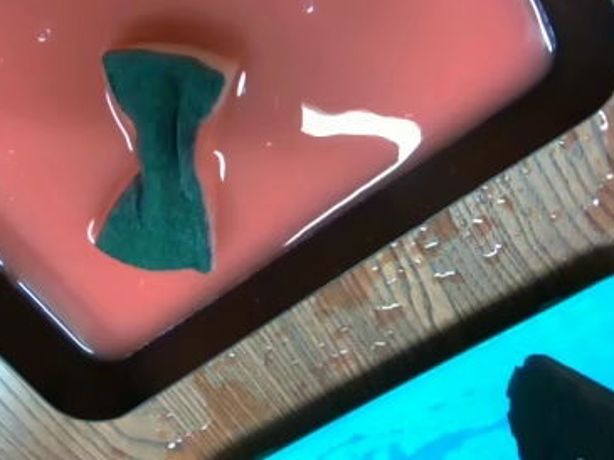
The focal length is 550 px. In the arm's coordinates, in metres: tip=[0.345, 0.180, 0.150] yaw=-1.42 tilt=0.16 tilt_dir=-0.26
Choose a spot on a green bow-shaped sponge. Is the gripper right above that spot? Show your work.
Green bow-shaped sponge: at (164, 159)
Spot straight below the gripper: (223, 158)
Offset right in the image ~ -0.023 m
Offset up in the image ~ 0.006 m
Image right, in the arm's axes = (cos(yaw), sin(yaw)) = (cos(-1.42), sin(-1.42)) = (0.150, -0.989)
Image up, in the arm's axes = (-sin(yaw), cos(yaw)) = (0.989, 0.150)
Move = offset right * image right + offset up * image up = -0.023 * (0.150, -0.989) + 0.006 * (0.989, 0.150) = (0.002, 0.024) m
Target = tip + move = (0.345, 0.180) + (0.002, 0.024) = (0.347, 0.204) m
Length of the move = sqrt(0.002**2 + 0.024**2) = 0.024 m
Lined up (within 0.02 m)? 0.024 >= 0.02, so no
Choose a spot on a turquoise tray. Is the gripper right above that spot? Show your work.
Turquoise tray: at (599, 344)
Spot straight below the gripper: (223, 158)
Offset right in the image ~ 0.196 m
Offset up in the image ~ -0.103 m
Image right, in the arm's axes = (cos(yaw), sin(yaw)) = (cos(-1.42), sin(-1.42)) = (0.150, -0.989)
Image up, in the arm's axes = (-sin(yaw), cos(yaw)) = (0.989, 0.150)
Move = offset right * image right + offset up * image up = 0.196 * (0.150, -0.989) + (-0.103) * (0.989, 0.150) = (-0.072, -0.209) m
Target = tip + move = (0.345, 0.180) + (-0.072, -0.209) = (0.273, -0.029) m
Length of the move = sqrt((-0.072)**2 + (-0.209)**2) = 0.221 m
Lined up (within 0.02 m)? 0.221 >= 0.02, so no
